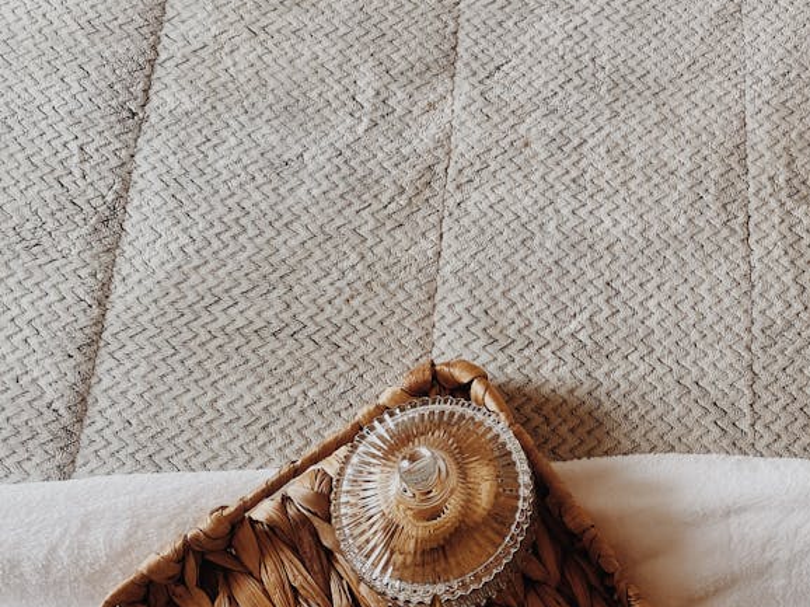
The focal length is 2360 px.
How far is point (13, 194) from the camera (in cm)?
152.0
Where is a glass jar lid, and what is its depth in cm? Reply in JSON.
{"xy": [435, 502], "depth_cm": 131.0}
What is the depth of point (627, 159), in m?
1.533
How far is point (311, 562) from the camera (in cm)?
135.2
